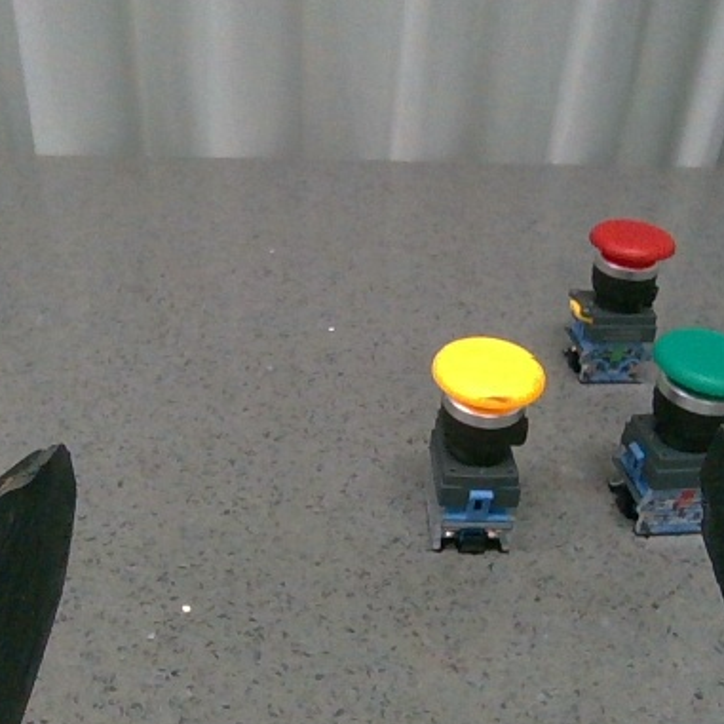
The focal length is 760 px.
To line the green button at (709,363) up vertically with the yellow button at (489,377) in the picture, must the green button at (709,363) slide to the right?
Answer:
no
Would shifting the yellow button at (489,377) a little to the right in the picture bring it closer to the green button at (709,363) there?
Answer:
yes
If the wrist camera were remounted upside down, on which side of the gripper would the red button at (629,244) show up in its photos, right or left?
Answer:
left
